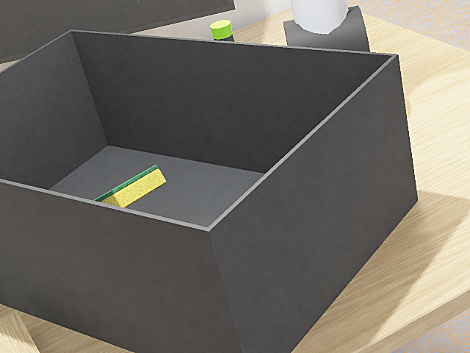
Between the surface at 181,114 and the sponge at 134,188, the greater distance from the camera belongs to the surface at 181,114.
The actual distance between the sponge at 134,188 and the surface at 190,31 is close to 2.5 feet.
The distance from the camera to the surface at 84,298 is 3.6 feet.
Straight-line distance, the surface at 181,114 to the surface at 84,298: 1.4 feet.
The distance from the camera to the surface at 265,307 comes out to 3.2 feet.
